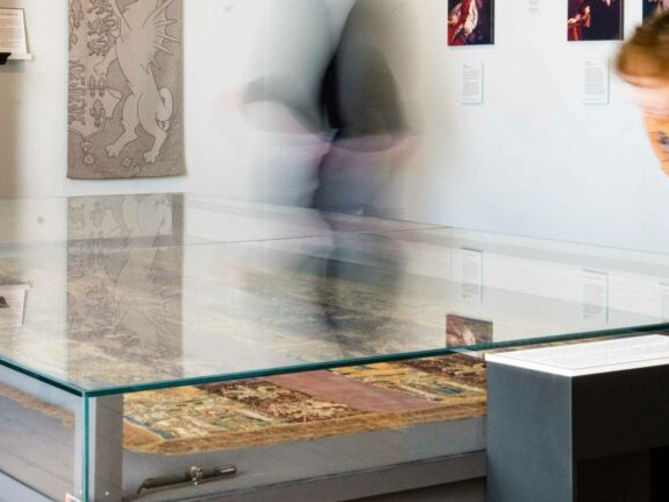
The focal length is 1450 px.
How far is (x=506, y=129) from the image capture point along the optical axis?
6.82 metres

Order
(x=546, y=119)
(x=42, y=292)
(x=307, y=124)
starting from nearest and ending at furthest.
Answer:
(x=42, y=292)
(x=546, y=119)
(x=307, y=124)

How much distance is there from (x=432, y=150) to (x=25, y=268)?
435 cm

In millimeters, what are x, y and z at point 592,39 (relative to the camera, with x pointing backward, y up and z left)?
(-6290, 917, -1118)

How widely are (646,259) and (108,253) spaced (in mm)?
1269

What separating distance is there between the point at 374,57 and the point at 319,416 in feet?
17.8

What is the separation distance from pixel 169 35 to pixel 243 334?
5918 mm

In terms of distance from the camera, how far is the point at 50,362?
6.61 ft

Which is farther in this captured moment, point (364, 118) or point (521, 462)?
point (364, 118)

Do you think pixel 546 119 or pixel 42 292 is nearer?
pixel 42 292

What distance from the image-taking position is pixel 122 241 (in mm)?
3716

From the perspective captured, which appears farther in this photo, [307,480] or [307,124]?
[307,124]

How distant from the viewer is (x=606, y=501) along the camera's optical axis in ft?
8.15

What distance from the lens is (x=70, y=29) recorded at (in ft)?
25.2

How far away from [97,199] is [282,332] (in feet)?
9.38

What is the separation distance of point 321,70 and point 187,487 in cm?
602

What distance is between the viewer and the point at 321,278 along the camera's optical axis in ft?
9.90

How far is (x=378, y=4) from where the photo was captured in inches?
298

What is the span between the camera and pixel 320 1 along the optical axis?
26.1ft

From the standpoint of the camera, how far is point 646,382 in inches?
89.8

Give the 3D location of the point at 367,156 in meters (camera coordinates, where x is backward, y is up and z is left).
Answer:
(-7.69, 0.50, -0.17)

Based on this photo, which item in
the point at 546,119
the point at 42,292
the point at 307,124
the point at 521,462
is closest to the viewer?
the point at 521,462

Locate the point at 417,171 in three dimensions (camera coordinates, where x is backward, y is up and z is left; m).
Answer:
(-7.38, 0.40, -0.42)
